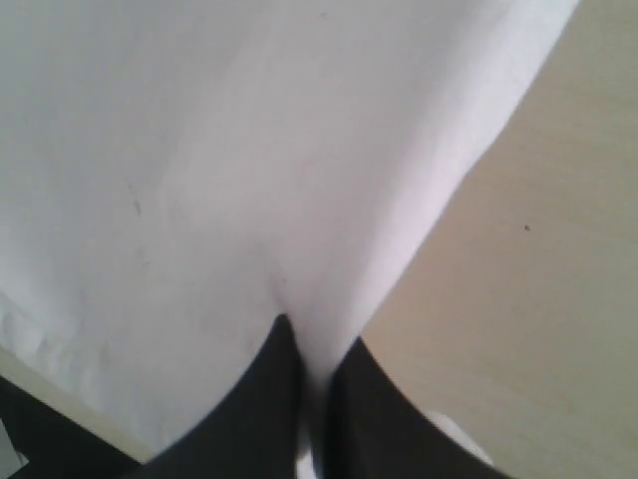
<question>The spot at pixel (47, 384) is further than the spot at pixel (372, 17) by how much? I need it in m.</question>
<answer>~0.089 metres.</answer>
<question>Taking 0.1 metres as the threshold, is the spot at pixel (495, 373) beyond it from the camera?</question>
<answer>Yes.</answer>
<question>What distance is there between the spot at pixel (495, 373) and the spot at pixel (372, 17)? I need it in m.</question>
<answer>~0.135 metres.</answer>
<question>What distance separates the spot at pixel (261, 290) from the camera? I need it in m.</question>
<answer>~0.208 metres.</answer>
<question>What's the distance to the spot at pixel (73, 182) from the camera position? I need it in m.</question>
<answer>~0.233 metres.</answer>
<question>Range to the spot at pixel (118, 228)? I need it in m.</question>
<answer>~0.229 metres.</answer>
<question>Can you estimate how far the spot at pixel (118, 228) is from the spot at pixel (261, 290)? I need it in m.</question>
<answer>~0.077 metres.</answer>
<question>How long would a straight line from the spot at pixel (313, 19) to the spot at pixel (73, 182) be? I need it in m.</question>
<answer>~0.136 metres.</answer>
